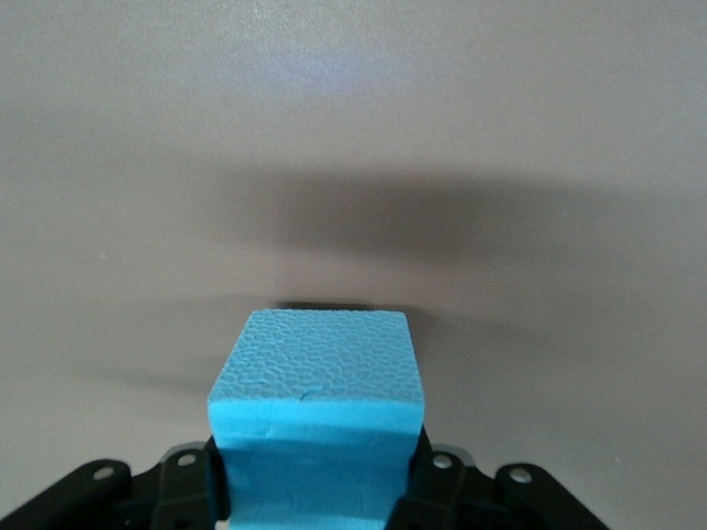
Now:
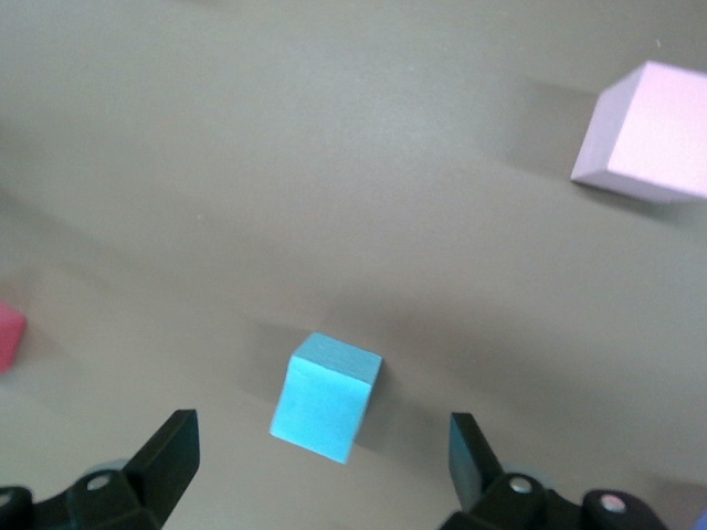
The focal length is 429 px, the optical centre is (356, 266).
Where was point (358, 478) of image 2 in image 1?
hidden
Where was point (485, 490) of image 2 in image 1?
on the gripper
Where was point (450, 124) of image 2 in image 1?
out of view
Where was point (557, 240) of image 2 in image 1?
out of view
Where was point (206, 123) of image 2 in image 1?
out of view
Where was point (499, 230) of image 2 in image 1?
out of view
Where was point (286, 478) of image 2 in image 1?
hidden
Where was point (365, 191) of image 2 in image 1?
out of view
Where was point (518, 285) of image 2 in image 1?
[631, 32]
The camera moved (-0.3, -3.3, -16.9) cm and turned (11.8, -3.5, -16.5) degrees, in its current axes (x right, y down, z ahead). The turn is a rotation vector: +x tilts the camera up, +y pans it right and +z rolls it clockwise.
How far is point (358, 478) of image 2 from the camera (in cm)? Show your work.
Same point in image 1: hidden, so can't triangulate
Depth by eye ≈ 35.8 cm
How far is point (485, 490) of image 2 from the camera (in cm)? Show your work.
Same point in image 1: it moves with the camera, so can't triangulate
Depth by eye ≈ 11.1 cm
